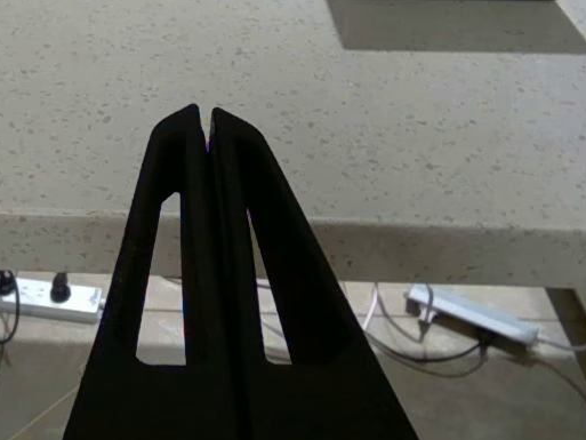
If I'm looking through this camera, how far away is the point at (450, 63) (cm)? about 43.7 cm
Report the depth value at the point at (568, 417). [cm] about 135.9 cm
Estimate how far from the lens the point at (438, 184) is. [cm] about 35.8 cm
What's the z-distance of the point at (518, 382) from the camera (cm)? about 138.8 cm
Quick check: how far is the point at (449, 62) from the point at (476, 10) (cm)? about 6.9 cm
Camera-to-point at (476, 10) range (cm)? about 48.5 cm
